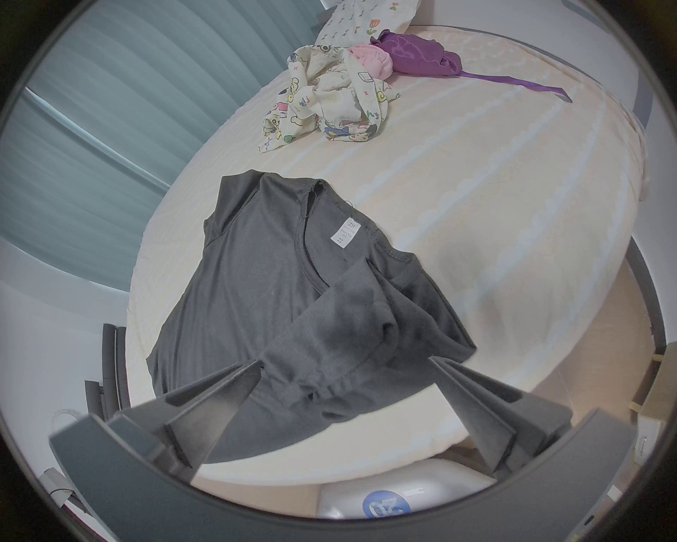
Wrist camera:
* **camera-to-spot at pixel (427, 236) distance (inches):** 6.2
* **real distance the spot at pixel (435, 273) to the spot at pixel (207, 227) (inches):** 15.1
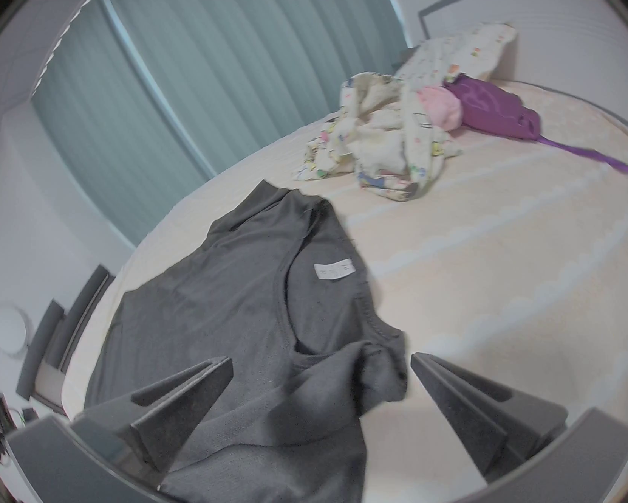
* **camera-to-spot at pixel (263, 90) distance (inches):** 44.9
* **real distance the spot at pixel (192, 223) to the spot at pixel (390, 253) (inches):** 23.5
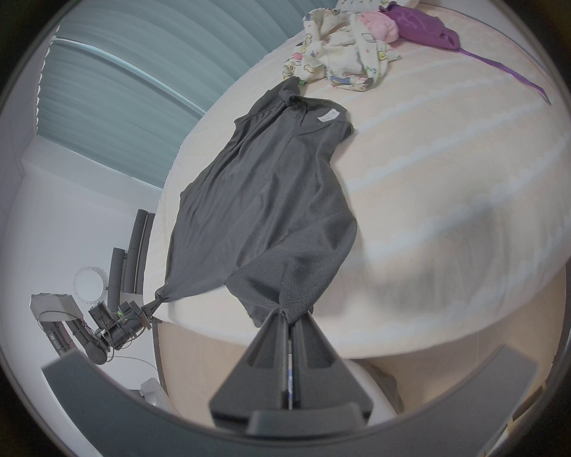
* **camera-to-spot at pixel (185, 129) distance (inches):** 53.0
* **real distance the spot at pixel (221, 141) to the spot at pixel (288, 199) (inches):** 16.9
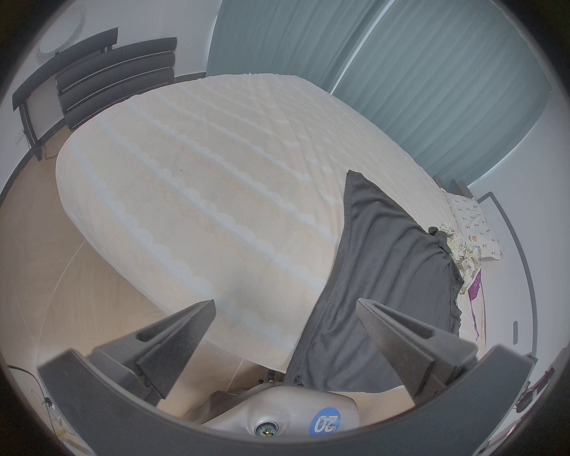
* **camera-to-spot at pixel (336, 97) distance (inches):** 44.4
* **real distance the spot at pixel (325, 224) to the spot at pixel (213, 217) (inches):** 6.4
